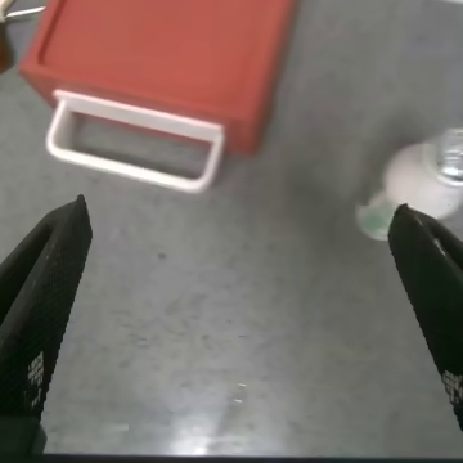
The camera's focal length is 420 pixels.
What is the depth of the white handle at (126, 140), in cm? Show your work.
True size ~ 15.1 cm
Endpoints: (51, 124), (219, 161)
Size in the image = sqrt((219 - 51)**2 + (161 - 124)**2) = 172 px
Depth = focal length * true size / size in the image = 420 * 15.1 / 172 = 36.9 cm
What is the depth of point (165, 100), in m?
0.317
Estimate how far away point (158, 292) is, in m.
0.369
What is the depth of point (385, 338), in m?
0.344
